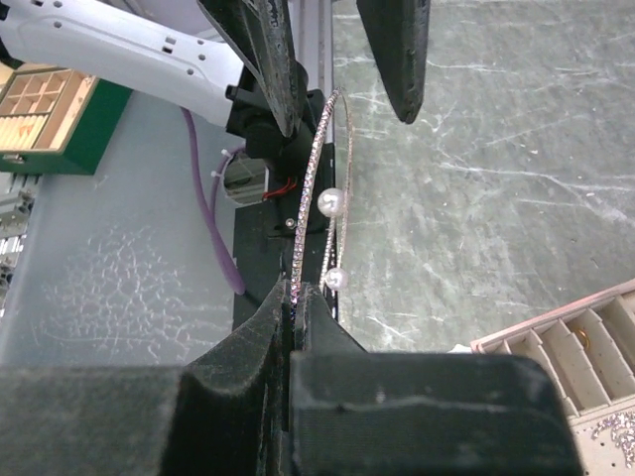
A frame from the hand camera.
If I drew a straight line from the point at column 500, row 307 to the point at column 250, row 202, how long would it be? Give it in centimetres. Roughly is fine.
Just about 30 cm.
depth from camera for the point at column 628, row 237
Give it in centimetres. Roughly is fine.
Close to 37 cm.
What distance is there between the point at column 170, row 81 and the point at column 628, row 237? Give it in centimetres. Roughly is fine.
I'd say 43 cm.
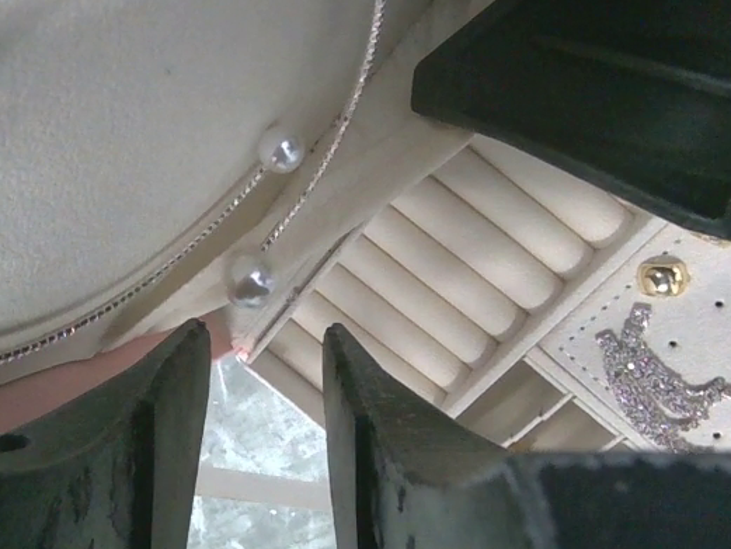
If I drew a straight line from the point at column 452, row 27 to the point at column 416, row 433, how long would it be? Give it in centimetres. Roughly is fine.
Just about 11 cm.
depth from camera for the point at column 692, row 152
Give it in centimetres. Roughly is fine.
Close to 11 cm.
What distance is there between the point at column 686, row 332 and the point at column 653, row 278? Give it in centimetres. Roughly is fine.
I'd say 2 cm.
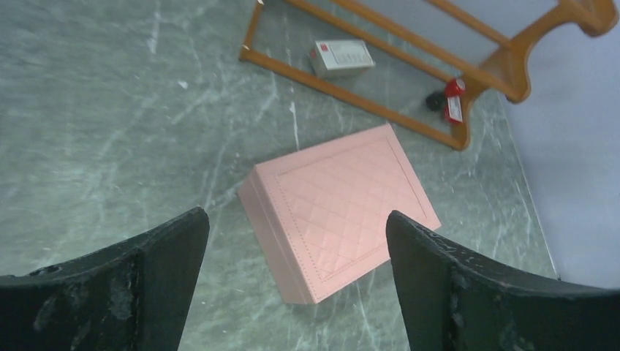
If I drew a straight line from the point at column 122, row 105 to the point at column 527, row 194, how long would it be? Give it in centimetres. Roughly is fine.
Just about 85 cm.
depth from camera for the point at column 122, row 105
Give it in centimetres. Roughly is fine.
Close to 43 cm.
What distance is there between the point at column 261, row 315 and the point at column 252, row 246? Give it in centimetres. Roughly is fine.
I'd say 9 cm.
